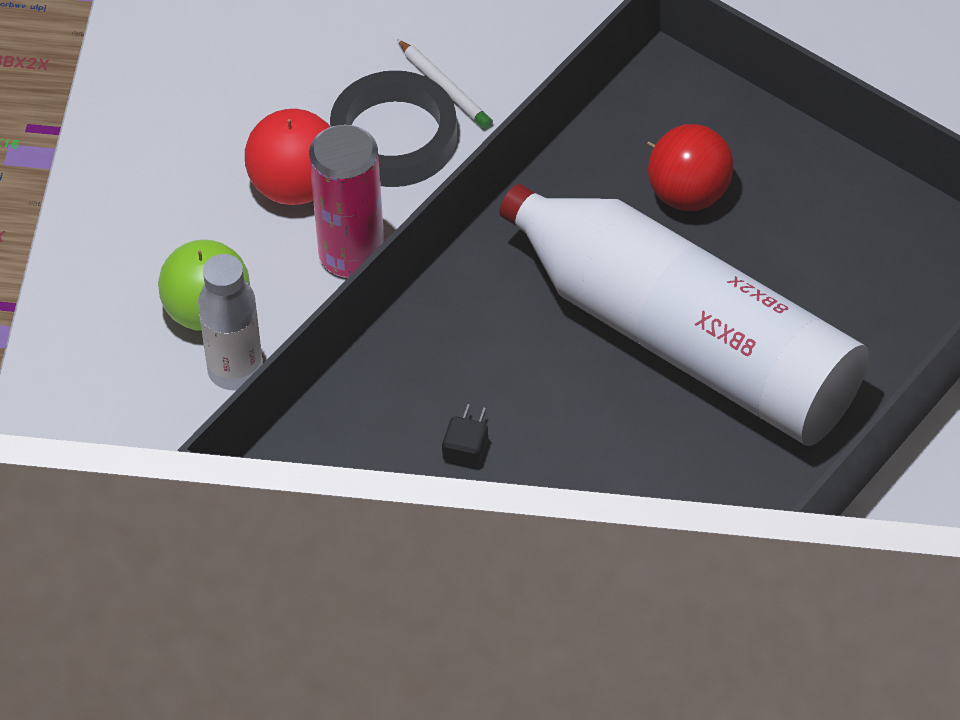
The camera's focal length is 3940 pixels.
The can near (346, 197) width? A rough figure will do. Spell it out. Five centimetres.
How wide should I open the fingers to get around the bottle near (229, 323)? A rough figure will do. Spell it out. Four centimetres.
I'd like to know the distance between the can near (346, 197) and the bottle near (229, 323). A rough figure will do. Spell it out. Fourteen centimetres.
